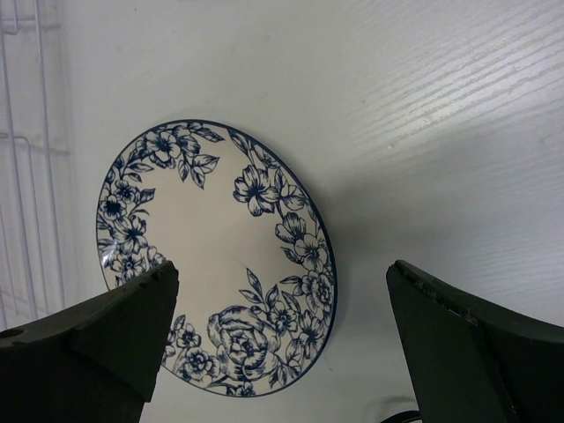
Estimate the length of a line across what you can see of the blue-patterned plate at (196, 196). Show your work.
Physical size ≈ 20.6 cm
Edges: (136, 137), (302, 375)
Size in the image = √((302 - 136)² + (375 - 137)²) = 290 px
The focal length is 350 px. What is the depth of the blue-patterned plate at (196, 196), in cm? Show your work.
Depth = focal length · physical size / size in the image = 350 · 20.6 / 290 = 24.9 cm
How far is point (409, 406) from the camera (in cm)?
23.4
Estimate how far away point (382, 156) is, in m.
0.207
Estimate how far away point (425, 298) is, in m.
0.108
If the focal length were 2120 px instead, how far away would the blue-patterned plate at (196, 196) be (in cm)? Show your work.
Depth = focal length · physical size / size in the image = 2120 · 20.6 / 290 = 150.6 cm
